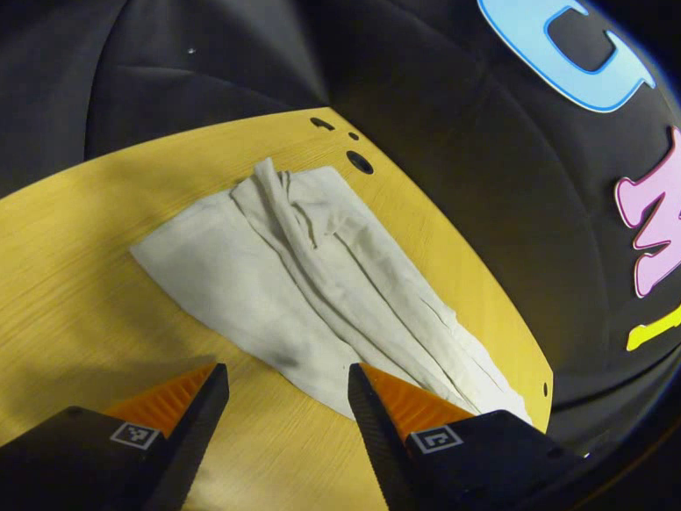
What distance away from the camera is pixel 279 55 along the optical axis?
404 millimetres

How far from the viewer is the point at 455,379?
264 millimetres

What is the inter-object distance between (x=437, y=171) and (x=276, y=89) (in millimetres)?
374

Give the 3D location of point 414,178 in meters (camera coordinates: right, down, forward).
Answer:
(0.160, -0.178, 0.556)

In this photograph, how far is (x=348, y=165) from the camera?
0.40 metres

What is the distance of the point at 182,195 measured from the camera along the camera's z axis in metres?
0.18

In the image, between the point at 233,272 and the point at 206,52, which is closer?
the point at 233,272

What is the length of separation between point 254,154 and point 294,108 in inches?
13.45

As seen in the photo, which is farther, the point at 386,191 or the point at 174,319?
the point at 386,191

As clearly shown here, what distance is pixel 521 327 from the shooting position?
59.9cm

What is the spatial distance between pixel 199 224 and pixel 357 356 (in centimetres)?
15.9

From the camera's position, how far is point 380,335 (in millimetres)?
222

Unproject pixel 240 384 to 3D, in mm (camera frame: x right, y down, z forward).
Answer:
(-53, 84, 137)

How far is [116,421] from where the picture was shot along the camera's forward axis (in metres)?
0.05

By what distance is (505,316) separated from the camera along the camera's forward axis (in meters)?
0.53

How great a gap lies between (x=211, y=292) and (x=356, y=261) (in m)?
0.15

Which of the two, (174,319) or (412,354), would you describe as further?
(412,354)

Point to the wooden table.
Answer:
(30,273)
